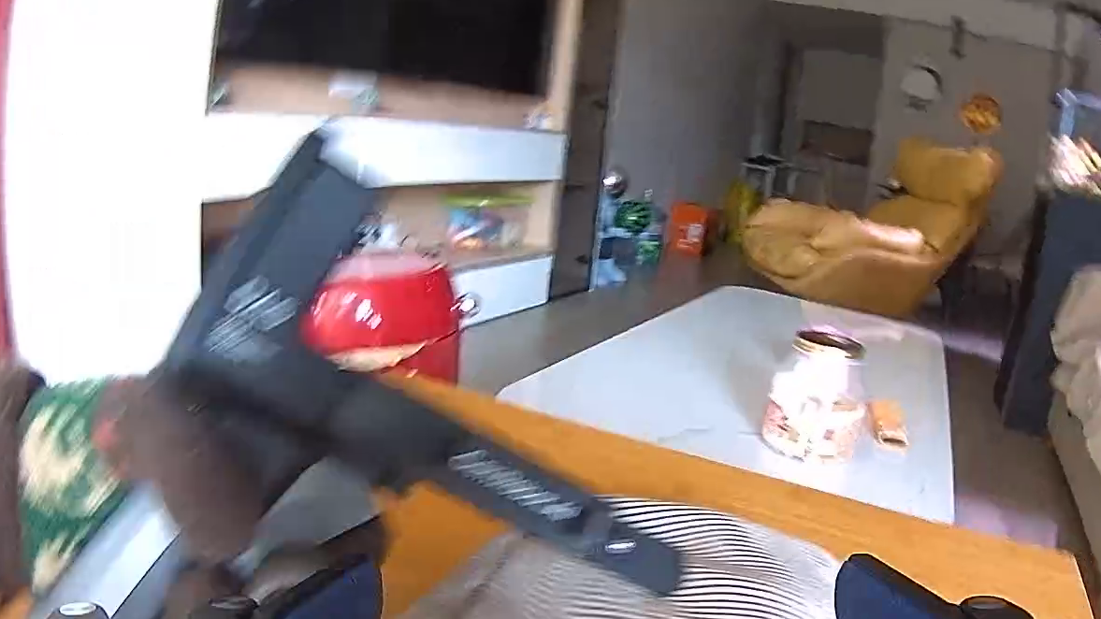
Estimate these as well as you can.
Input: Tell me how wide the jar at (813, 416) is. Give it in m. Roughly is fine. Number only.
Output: 0.12
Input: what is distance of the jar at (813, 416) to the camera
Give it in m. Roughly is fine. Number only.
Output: 0.79
